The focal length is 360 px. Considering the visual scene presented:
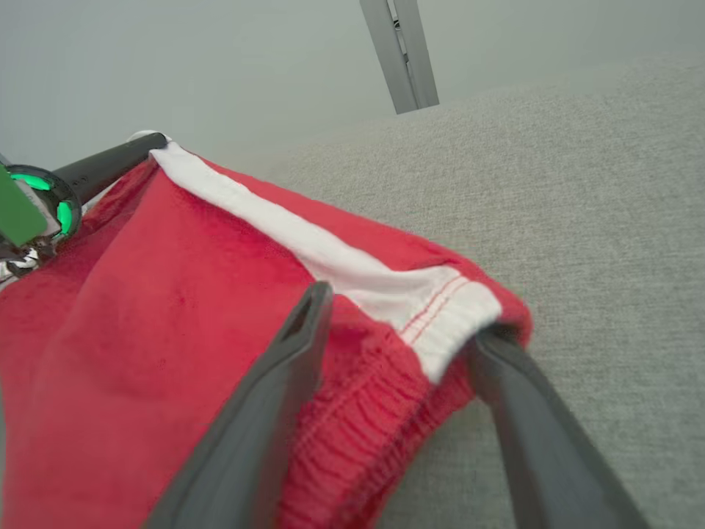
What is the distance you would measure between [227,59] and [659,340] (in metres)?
0.706

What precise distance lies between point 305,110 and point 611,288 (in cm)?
63.0

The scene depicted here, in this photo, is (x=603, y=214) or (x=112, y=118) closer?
(x=603, y=214)

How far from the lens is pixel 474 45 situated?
1.679 feet

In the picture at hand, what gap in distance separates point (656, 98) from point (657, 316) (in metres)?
0.154

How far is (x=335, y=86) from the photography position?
0.607 meters

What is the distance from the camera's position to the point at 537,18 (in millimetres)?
467

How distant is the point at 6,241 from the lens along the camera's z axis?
0.644 ft

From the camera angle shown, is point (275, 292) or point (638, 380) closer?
point (638, 380)

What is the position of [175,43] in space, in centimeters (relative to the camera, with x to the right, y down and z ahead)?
(-29.7, -37.3, 62.1)

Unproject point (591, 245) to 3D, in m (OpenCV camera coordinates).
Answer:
(0.092, -0.007, 0.131)

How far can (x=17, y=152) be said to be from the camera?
2.926 feet

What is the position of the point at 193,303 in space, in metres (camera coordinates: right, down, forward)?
(-0.076, 0.019, 0.180)

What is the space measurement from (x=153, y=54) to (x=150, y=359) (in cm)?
68.3

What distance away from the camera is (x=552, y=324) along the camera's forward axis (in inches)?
4.57

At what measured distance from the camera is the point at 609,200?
5.63 inches

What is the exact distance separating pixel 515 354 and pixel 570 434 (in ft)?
0.070

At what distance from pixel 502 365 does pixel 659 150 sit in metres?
0.152

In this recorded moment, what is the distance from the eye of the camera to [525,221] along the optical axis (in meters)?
0.153

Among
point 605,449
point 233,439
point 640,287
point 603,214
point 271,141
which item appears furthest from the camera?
point 271,141

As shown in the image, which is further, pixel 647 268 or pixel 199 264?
pixel 199 264

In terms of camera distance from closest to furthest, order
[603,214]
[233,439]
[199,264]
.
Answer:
1. [233,439]
2. [603,214]
3. [199,264]

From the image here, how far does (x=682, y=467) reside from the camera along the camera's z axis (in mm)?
79
